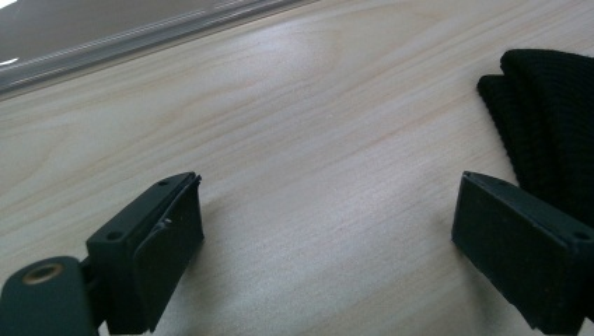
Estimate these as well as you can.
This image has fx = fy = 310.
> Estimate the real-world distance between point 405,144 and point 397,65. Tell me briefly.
The distance is about 44 millimetres.
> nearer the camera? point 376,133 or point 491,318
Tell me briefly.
It looks like point 491,318 is nearer.
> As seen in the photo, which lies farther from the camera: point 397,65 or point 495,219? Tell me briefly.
The more distant is point 397,65.
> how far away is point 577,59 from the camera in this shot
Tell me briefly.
Somewhere near 116 millimetres.
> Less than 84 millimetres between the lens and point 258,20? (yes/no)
No.
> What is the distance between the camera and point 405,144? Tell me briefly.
Point 405,144 sits about 120 millimetres away.
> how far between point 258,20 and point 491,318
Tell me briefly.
Approximately 157 millimetres.
